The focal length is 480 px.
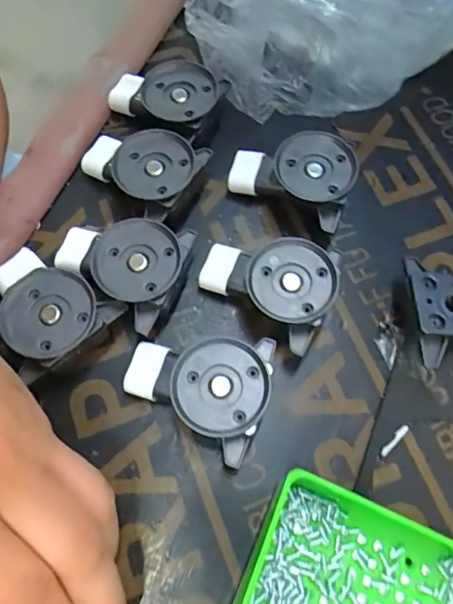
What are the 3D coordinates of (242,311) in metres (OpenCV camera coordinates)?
(0.008, 0.005, 0.250)

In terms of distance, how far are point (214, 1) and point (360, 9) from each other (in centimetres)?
10.8

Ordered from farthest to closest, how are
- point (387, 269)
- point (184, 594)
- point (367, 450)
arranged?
point (387, 269), point (367, 450), point (184, 594)

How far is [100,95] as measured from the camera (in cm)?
28.6

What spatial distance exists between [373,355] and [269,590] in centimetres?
11.8

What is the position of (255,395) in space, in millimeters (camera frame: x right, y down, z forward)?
(12, 40, 206)

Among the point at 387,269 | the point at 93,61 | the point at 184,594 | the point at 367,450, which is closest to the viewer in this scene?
the point at 184,594

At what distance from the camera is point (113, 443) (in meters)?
0.223

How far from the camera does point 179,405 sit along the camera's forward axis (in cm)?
20.3

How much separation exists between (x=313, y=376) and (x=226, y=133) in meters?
0.162

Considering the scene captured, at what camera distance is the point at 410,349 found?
0.788ft

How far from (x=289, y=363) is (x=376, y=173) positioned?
0.129 m

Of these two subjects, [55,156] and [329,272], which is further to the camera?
[55,156]

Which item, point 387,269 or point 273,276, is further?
point 387,269

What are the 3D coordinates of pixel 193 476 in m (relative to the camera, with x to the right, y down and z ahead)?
(-0.015, 0.081, 0.221)

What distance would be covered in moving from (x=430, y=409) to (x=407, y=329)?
0.132ft

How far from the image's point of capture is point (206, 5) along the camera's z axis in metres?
0.301

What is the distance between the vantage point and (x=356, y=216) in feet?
0.890

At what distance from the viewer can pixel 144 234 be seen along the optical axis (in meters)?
0.232

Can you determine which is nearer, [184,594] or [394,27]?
[184,594]

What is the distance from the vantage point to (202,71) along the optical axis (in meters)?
0.269

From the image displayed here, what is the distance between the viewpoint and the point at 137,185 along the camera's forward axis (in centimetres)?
24.2

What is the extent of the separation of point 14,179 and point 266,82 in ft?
0.507
